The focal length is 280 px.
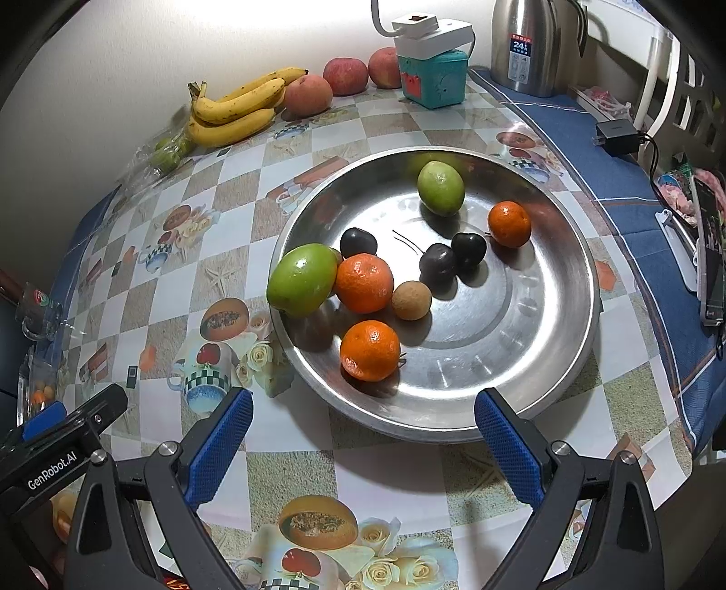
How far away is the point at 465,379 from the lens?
168 millimetres

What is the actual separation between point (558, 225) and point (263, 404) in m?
0.27

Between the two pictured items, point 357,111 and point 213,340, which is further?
point 357,111

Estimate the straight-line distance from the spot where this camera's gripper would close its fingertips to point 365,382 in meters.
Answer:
0.04

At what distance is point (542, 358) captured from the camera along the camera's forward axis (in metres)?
0.16

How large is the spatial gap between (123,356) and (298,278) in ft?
0.84

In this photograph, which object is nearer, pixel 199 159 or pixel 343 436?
pixel 343 436

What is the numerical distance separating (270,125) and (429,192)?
32.3cm

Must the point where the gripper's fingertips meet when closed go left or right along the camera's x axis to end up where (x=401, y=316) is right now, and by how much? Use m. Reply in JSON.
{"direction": "right", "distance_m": 0.025}

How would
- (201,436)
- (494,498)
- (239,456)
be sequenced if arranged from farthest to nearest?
(239,456), (494,498), (201,436)

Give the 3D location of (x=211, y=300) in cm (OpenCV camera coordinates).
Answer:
(-13.8, -1.1, 23.1)

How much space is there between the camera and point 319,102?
0.32 meters

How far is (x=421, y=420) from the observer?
143mm

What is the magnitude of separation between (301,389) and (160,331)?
0.17 m

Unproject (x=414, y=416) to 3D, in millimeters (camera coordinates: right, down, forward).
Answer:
(30, 59, 148)

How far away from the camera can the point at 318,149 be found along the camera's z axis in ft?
0.96

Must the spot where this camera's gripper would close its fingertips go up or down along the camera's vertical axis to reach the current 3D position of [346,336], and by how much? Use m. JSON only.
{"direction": "up", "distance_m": 0.022}

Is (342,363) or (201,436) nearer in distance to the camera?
(201,436)

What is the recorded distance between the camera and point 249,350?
20.3cm

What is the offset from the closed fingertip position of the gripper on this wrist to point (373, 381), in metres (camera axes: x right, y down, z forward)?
(0.006, 0.005, 0.032)

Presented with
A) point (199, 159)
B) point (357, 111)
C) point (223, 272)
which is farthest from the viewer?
point (199, 159)

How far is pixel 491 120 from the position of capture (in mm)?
275

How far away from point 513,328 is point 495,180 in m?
0.13

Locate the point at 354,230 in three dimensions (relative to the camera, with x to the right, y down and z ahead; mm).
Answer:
(-5, -61, 203)

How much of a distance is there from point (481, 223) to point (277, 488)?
0.26m

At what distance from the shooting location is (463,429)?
12.9 centimetres

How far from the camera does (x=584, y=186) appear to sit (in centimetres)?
21.3
